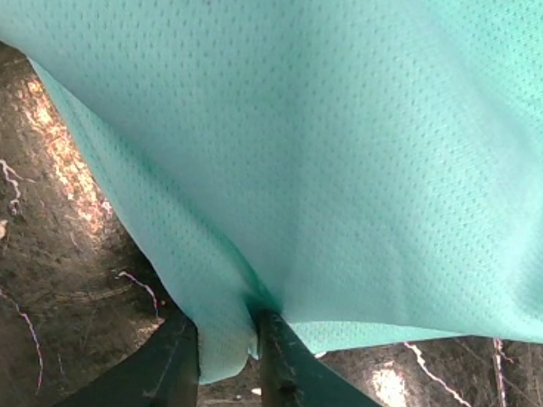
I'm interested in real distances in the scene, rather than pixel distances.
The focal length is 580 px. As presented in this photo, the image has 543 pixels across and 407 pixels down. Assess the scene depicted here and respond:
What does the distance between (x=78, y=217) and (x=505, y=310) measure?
104 mm

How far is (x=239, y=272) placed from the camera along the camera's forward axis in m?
0.140

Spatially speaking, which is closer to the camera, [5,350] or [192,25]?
[192,25]

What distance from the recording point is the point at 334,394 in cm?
9.0

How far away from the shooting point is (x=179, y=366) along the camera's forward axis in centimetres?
10.7

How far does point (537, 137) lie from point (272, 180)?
0.187 feet

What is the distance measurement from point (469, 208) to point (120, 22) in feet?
0.266

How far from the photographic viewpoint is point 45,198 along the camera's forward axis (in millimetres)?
133

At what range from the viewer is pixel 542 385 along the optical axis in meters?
0.172

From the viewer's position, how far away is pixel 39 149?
129 millimetres

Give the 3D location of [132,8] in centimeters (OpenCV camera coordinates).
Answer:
(-2.6, -3.7, 11.0)

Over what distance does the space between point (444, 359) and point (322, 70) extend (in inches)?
3.73

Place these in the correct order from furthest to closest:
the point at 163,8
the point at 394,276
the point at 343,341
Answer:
the point at 343,341 → the point at 394,276 → the point at 163,8

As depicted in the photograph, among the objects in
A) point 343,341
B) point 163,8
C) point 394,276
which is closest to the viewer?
point 163,8

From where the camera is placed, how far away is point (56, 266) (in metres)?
0.139

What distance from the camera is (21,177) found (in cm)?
13.1

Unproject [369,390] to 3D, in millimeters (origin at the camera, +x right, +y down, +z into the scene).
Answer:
(28, 54, 165)

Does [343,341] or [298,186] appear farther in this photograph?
[343,341]

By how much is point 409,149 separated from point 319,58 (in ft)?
0.086

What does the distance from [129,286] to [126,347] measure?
18mm

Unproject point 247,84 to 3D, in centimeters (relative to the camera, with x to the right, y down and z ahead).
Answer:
(-0.5, -2.3, 11.6)

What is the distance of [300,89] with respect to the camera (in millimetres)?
117

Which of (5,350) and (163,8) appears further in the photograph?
(5,350)
